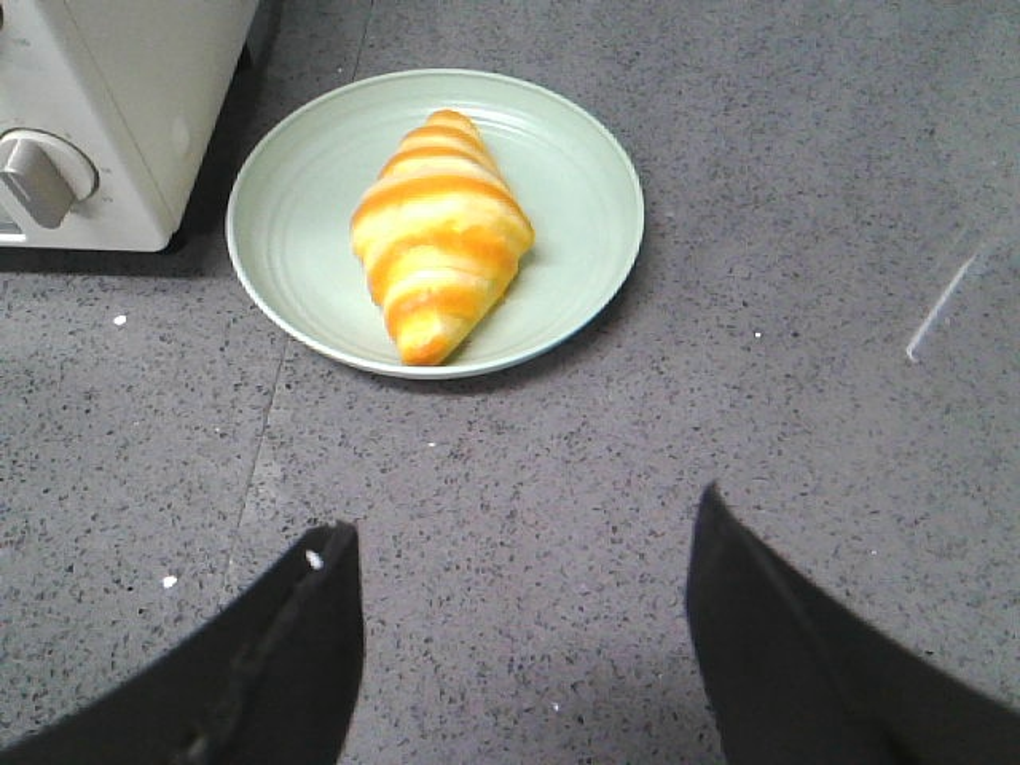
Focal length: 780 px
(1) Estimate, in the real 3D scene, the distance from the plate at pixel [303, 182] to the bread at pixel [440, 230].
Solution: About 10.7 centimetres, straight-line.
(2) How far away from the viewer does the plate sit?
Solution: Roughly 40.3 centimetres from the viewpoint.
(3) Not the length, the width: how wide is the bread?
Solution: Best guess: 7.4 centimetres.
